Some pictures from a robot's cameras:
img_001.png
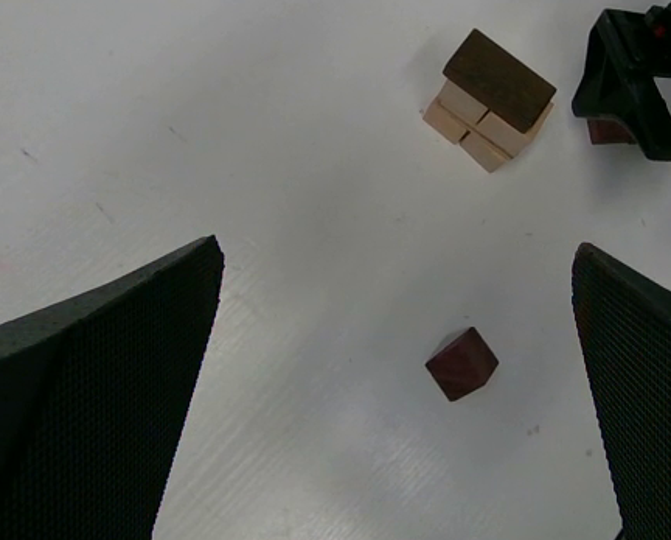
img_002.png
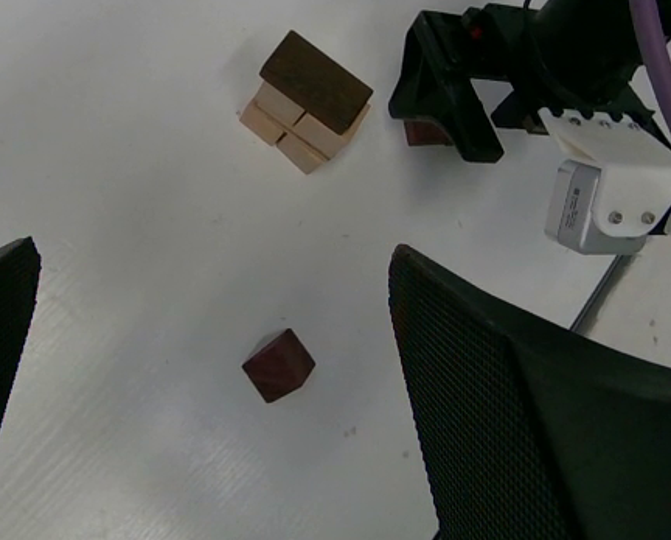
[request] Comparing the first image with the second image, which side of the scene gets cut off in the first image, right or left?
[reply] right
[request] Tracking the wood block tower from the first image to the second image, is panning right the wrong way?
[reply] yes
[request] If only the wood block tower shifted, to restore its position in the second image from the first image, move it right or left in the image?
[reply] left
